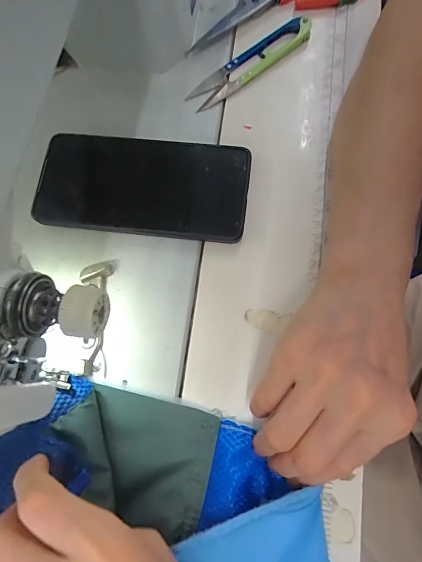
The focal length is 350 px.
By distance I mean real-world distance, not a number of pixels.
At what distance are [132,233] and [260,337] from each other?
0.405ft

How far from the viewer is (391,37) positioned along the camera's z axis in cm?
24.5

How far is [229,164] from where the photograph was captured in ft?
0.89

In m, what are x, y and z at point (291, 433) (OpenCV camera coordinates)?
(0.042, 0.080, 0.185)

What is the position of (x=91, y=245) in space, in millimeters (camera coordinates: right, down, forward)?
(-92, -28, 274)

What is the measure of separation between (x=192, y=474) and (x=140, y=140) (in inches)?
9.63

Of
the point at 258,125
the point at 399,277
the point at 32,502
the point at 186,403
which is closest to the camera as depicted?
the point at 32,502

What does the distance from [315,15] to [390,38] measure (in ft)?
0.33

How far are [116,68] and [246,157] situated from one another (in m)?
0.14

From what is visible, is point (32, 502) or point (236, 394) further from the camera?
point (236, 394)

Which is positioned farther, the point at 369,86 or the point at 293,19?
the point at 293,19

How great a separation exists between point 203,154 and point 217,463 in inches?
8.58

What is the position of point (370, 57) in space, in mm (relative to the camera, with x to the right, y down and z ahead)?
(114, -160, 254)

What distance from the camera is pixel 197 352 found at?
25.1 cm

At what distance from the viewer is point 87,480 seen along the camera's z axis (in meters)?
0.21

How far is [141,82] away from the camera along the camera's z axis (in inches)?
11.92

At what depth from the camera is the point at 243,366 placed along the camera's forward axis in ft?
0.81

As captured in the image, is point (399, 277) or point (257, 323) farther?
point (257, 323)

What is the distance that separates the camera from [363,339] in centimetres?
18.4

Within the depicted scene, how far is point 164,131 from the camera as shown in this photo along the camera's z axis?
0.29 metres

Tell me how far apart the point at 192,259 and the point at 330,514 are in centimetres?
19.0

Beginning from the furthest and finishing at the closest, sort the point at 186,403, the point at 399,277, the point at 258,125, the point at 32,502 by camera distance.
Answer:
the point at 258,125 → the point at 186,403 → the point at 399,277 → the point at 32,502

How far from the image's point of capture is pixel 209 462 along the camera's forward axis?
0.23m
